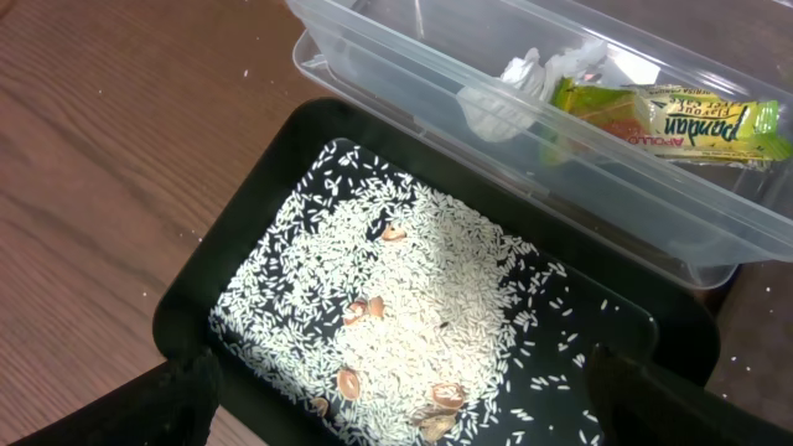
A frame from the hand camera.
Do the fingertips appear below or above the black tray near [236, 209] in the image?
below
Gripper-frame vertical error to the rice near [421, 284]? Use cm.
down 7.7 cm
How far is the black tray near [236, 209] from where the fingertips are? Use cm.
19.4 cm
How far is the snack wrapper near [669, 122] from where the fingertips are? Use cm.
25.0 cm
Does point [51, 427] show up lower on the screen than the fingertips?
yes
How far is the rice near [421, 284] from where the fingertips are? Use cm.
16.5 cm
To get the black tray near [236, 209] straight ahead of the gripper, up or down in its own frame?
down
